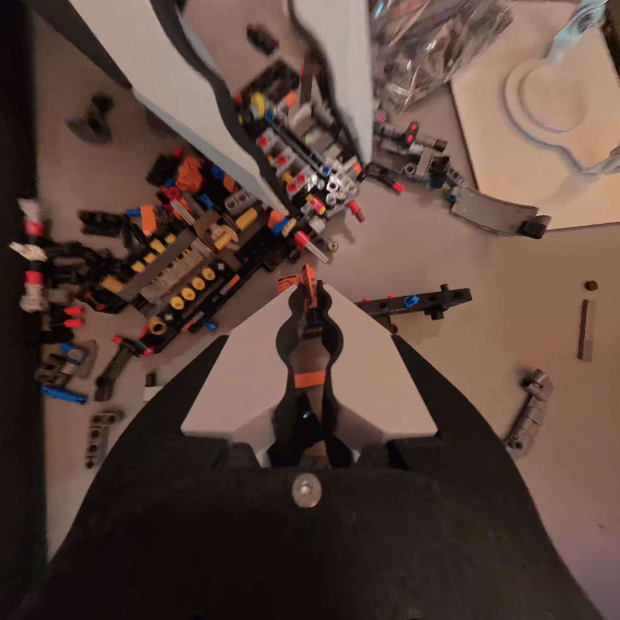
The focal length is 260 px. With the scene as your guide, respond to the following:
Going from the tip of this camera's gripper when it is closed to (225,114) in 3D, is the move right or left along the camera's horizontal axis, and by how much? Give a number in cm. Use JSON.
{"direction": "left", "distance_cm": 3.0}

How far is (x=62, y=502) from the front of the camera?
0.15 meters

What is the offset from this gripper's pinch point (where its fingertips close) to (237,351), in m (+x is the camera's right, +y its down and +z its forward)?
(-0.025, 0.029, -0.065)

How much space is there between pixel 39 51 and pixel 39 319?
20.4 centimetres

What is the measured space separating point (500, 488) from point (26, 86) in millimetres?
334

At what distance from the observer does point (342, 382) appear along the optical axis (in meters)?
0.08

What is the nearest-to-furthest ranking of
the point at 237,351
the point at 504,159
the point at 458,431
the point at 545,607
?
the point at 545,607
the point at 458,431
the point at 237,351
the point at 504,159

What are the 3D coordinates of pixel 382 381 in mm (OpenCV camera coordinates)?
(21, 21, 77)

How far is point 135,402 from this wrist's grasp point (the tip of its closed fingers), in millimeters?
133

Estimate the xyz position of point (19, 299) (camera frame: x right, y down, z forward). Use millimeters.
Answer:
(-173, -6, 155)

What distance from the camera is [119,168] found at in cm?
18.7

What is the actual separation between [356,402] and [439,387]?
0.03 meters

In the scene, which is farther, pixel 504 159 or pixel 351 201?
pixel 504 159

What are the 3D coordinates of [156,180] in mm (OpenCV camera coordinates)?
(-108, -91, 183)

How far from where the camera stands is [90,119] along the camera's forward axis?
0.587 ft

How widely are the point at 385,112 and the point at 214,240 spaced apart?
0.16 metres

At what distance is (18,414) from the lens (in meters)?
0.15

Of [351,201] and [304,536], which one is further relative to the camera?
[351,201]

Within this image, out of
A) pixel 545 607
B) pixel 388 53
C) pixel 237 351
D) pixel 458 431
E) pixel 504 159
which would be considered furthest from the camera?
pixel 504 159

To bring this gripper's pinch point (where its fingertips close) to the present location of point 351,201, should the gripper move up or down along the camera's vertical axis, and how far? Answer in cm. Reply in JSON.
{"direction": "up", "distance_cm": 6.0}

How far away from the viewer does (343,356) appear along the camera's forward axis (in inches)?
3.37

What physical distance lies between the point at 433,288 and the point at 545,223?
8.7 centimetres

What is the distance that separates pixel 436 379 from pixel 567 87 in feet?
1.07

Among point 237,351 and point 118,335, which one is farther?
point 118,335

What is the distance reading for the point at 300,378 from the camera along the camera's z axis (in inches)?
6.66

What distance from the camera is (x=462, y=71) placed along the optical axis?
8.96 inches

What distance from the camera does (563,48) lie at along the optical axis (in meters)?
0.24
